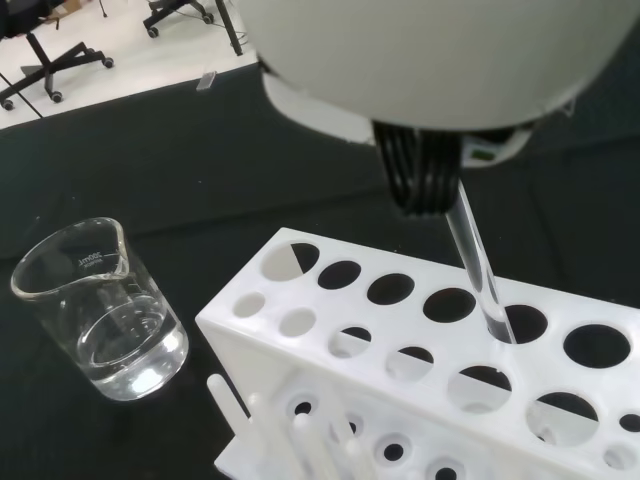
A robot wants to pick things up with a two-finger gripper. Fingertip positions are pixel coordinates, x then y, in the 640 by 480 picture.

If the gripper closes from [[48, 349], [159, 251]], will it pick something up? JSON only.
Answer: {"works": true}

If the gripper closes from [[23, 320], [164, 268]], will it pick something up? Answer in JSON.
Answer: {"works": true}

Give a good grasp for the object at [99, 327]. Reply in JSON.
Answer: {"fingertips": [[23, 335], [157, 249]]}

